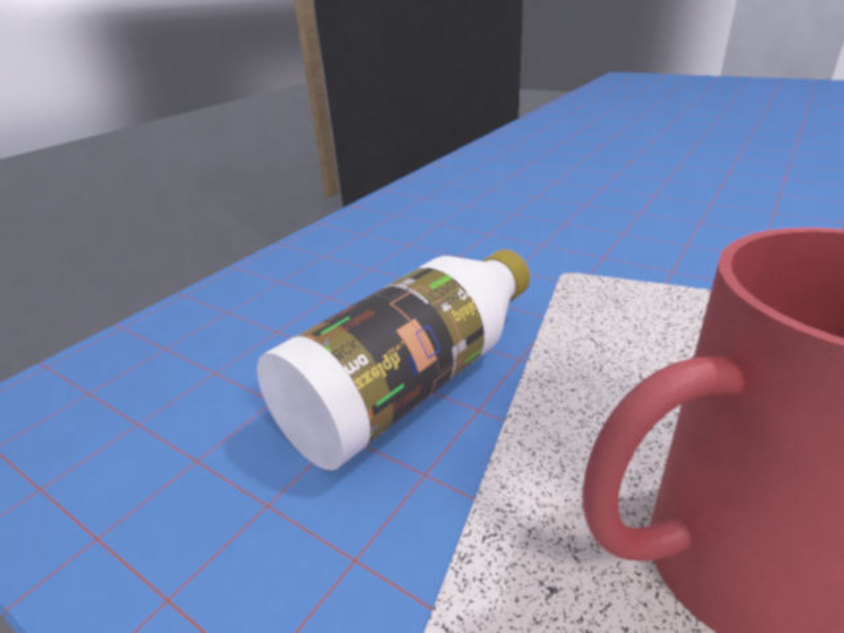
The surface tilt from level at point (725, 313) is 90 deg.
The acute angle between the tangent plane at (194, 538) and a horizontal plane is 0 deg.
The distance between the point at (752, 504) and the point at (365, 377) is 5.4 inches.
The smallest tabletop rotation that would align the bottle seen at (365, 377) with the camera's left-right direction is 48 deg.
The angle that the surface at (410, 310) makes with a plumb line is 65 deg.
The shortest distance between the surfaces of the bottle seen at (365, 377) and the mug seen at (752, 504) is 3.7 inches.
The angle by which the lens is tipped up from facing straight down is 58 deg.
